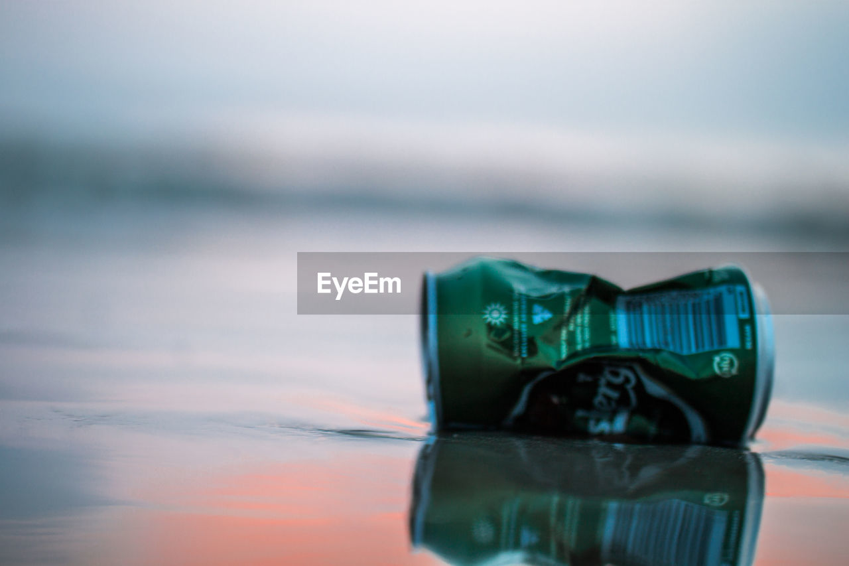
Guess the length of the crushed aluminum can at <597, 354>. [m] Return JSON.
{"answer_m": 0.114}
Tell me the distance between the camera and the crushed aluminum can at <597, 354>. [m] Return JSON.
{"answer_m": 0.427}
